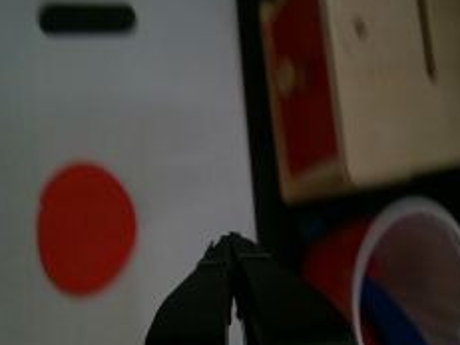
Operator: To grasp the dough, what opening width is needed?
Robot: The breadth of the dough is about 7.8 centimetres.
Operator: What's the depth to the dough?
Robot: In camera coordinates, the dough has a depth of 26.0 centimetres.
